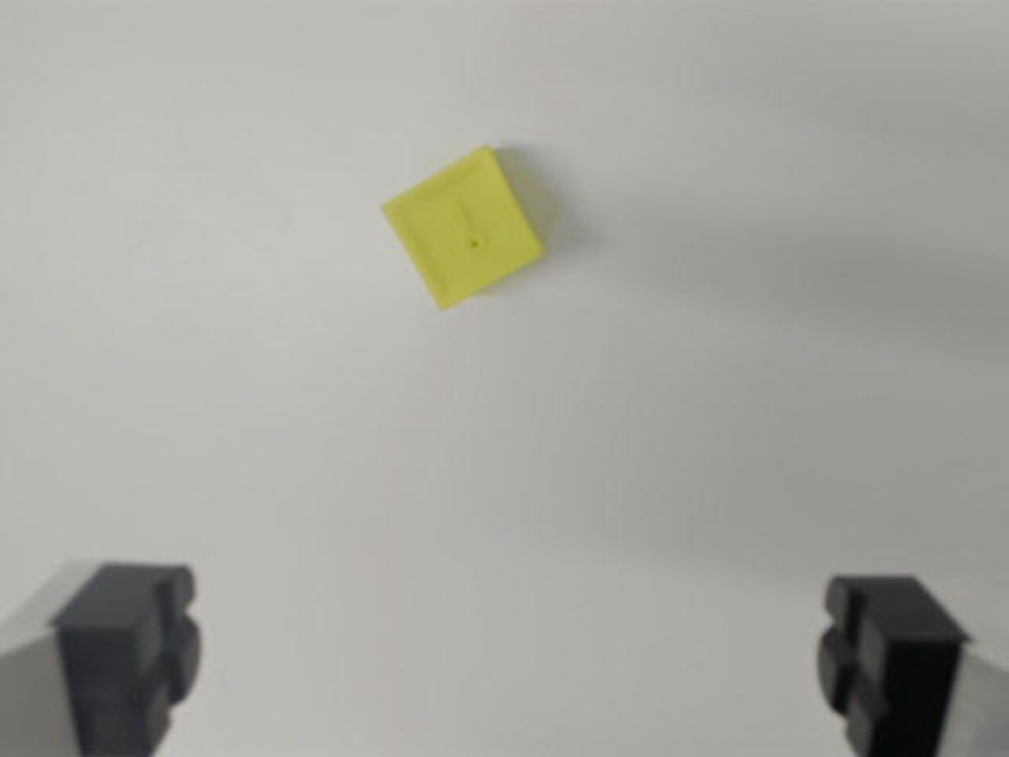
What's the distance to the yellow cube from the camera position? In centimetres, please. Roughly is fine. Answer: 36
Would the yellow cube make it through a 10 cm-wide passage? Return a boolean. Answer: True
